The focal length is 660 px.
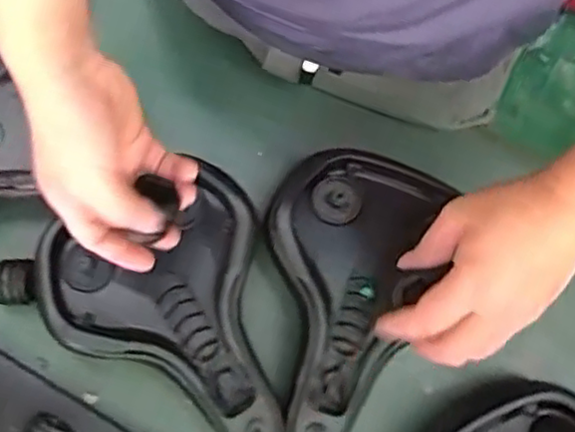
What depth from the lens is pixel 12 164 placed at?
543 millimetres

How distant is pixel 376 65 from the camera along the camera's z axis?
21.45 inches

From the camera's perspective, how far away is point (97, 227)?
44.5 cm

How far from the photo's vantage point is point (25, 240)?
597mm

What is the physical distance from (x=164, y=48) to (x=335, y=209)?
0.237m

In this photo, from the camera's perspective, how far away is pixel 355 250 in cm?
57.5

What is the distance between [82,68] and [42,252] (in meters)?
0.194

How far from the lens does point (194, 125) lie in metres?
0.657

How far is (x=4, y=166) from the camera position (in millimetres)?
542

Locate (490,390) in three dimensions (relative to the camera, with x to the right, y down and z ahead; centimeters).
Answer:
(17.3, 14.7, 61.3)

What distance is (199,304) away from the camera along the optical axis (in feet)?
1.798

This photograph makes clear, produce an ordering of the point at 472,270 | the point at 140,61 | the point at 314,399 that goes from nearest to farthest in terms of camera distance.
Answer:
the point at 472,270, the point at 314,399, the point at 140,61

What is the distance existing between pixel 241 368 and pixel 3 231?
0.825ft

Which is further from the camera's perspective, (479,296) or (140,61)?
(140,61)

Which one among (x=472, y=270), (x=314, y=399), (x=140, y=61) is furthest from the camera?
(x=140, y=61)

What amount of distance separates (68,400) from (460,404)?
339mm

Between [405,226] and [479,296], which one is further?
[405,226]

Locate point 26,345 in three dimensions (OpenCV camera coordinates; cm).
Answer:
(-22.8, 11.1, 57.1)

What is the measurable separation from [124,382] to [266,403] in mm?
125

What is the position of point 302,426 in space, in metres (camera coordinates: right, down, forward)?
(0.010, 0.164, 0.552)

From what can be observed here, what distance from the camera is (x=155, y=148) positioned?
46.2 cm

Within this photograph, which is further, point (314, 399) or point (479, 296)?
point (314, 399)

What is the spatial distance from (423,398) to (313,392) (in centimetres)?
12.0
